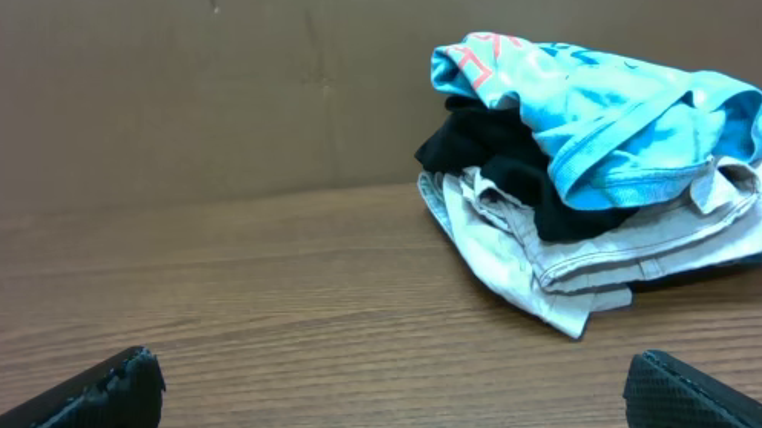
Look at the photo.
> How far past the fingertips, in the pointing direction, is the black garment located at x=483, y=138?
A. 180 mm
B. 643 mm
C. 341 mm
C
> Quick one: lateral offset from the jaws to the black garment?
A. right 77 mm
B. left 77 mm
A
